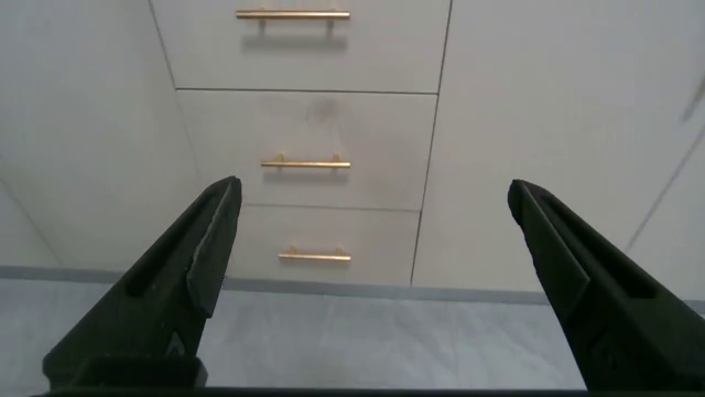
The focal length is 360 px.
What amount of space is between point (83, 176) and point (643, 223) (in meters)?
1.182

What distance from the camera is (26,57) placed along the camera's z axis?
569 millimetres

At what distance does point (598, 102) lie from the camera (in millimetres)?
597

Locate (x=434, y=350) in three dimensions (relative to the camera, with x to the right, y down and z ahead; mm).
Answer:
(187, 338, 790)

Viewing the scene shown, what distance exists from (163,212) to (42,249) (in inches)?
16.06

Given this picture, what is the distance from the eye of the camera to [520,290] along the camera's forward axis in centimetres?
89.7

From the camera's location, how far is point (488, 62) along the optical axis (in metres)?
0.554

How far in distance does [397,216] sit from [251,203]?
304mm

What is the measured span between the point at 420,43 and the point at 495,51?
0.116 metres

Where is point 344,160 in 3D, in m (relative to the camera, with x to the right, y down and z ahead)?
(-0.011, -0.068, 0.672)

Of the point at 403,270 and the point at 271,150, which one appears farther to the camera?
the point at 403,270

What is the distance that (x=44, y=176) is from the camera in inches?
29.10

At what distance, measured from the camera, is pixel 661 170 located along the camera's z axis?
669mm

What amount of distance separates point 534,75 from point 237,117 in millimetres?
493

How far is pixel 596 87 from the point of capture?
0.581m

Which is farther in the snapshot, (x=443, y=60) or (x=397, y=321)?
(x=397, y=321)

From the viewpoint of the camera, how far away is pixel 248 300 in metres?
0.883

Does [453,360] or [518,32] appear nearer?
[518,32]

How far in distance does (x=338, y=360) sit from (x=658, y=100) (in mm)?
766

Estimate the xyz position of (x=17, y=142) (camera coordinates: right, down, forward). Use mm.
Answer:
(-638, -104, 685)

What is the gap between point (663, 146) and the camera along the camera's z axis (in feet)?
2.084
